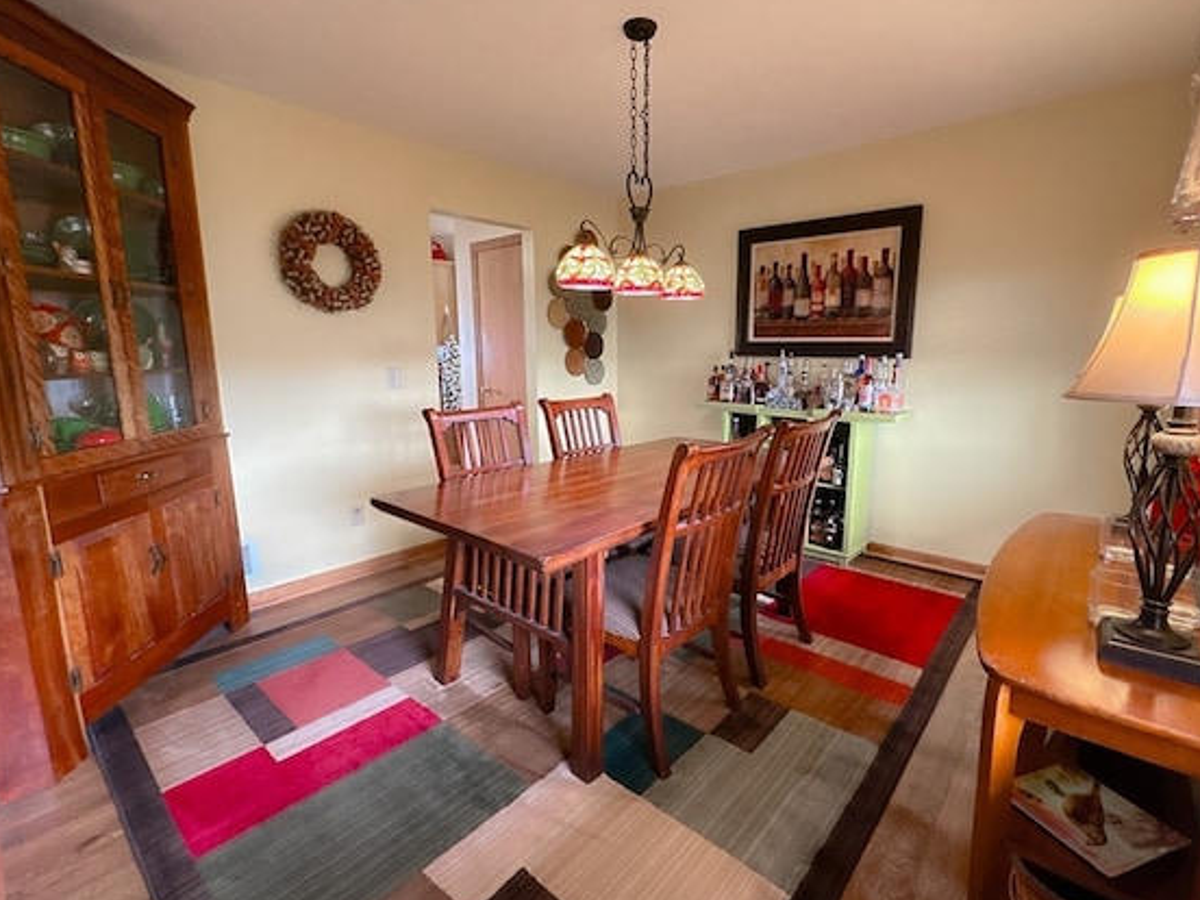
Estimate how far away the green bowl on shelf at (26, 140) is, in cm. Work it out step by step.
Edges: (0, 134), (51, 148)
Real size ≈ 15.2 cm
Size in the image = sqrt((51 - 0)^2 + (148 - 134)^2) = 53 px
Focal length ≈ 560 px
Depth = focal length * real size / size in the image = 560 * 15.2 / 53 = 160.6 cm
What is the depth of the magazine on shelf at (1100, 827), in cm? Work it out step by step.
Edges: (1019, 775), (1153, 861)
Real size ≈ 29.1 cm
Size in the image = sqrt((1153 - 1019)^2 + (861 - 775)^2) = 159 px
Depth = focal length * real size / size in the image = 560 * 29.1 / 159 = 102.5 cm
